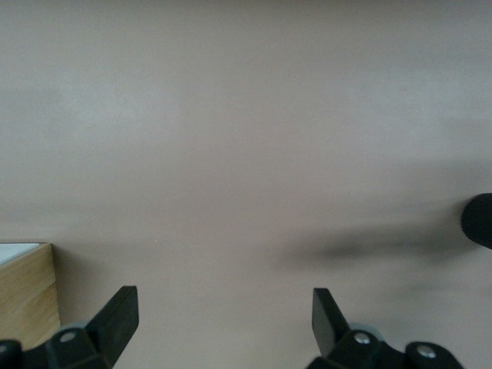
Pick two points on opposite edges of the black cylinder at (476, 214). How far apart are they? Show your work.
Real size: about 8.1 cm
Edges: (476, 196), (476, 242)
Size in pixels = 242 - 196 = 46 px
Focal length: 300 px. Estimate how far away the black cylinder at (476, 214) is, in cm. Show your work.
Depth = focal length * real size / size in pixels = 300 * 8.1 / 46 = 52.8 cm
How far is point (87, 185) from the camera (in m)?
0.526
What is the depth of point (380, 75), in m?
0.501
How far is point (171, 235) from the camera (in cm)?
54.0
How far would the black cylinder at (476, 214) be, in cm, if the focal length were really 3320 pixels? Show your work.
Depth = focal length * real size / size in pixels = 3320 * 8.1 / 46 = 584.6 cm
